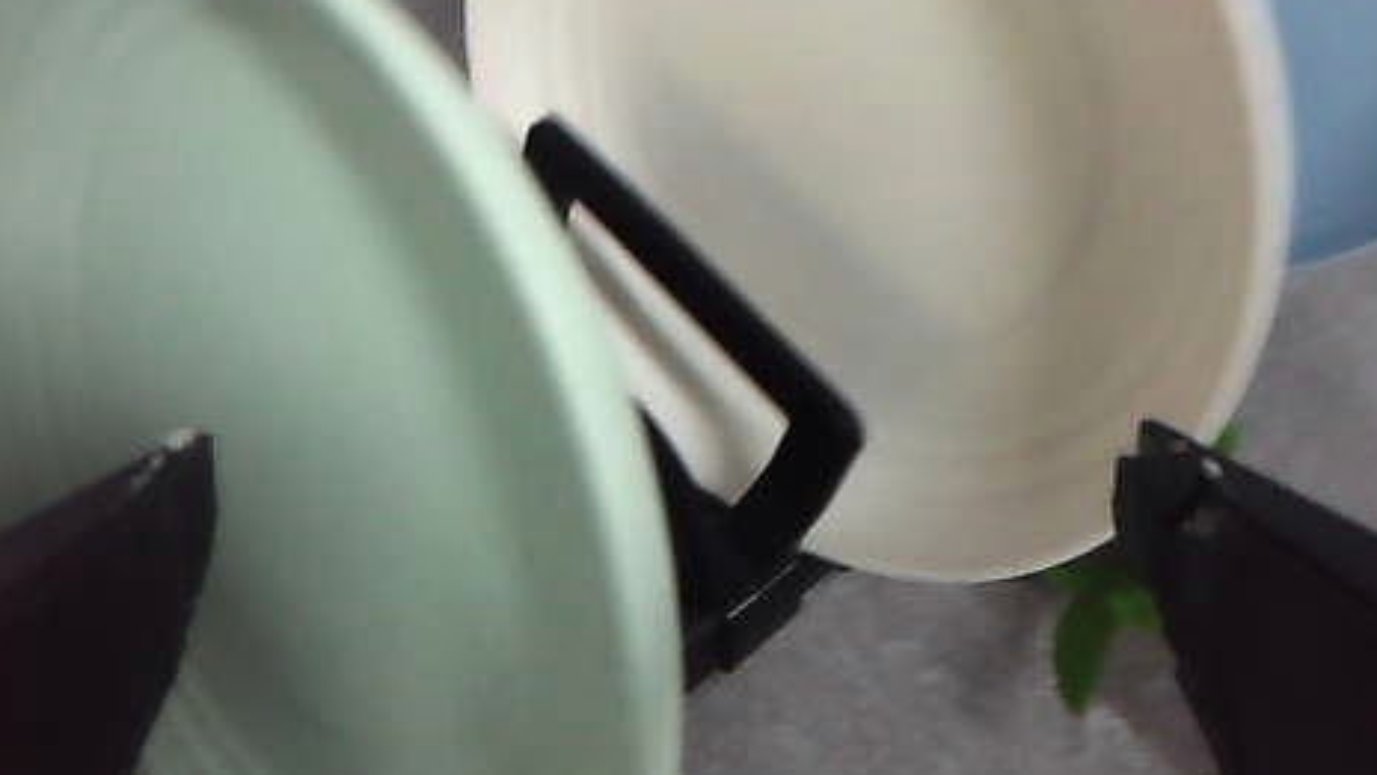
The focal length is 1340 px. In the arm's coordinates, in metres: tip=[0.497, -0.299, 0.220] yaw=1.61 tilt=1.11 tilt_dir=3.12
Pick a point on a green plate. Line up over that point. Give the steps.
Green plate: at (265, 378)
Going straight down, the gripper lands at: (630, 665)
Offset right in the picture ~ -0.060 m
Offset up in the picture ~ 0.059 m
Picture right, in the arm's axes = (cos(yaw), sin(yaw)) = (cos(1.61), sin(1.61)) = (-0.039, 0.999)
Picture up, in the arm's axes = (-sin(yaw), cos(yaw)) = (-0.999, -0.039)
Move = offset right * picture right + offset up * picture up = -0.060 * (-0.039, 0.999) + 0.059 * (-0.999, -0.039) = (-0.057, -0.062) m
New position = tip + move = (0.497, -0.299) + (-0.057, -0.062) = (0.440, -0.361) m
Length of the move = sqrt((-0.057)**2 + (-0.062)**2) = 0.084 m
Lined up before moving (within 0.02 m)? 0.084 >= 0.02, so no
